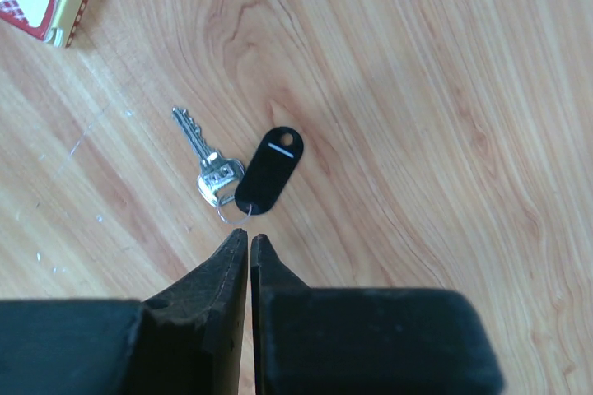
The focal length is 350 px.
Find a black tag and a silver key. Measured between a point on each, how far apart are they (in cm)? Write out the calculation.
Black tag: pixel (280, 150), depth ≈ 17.6 cm
Silver key: pixel (221, 170), depth ≈ 17.8 cm
Difference across the image ≈ 3.1 cm
Depth difference = 17.8 − 17.6 = 0.2 cm
Total distance = √(difference across the image² + depth difference²) = √(3.1² + 0.2²) = 3.1 cm
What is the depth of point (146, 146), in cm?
17.3
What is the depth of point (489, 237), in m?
0.20
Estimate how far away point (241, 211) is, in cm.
18.6
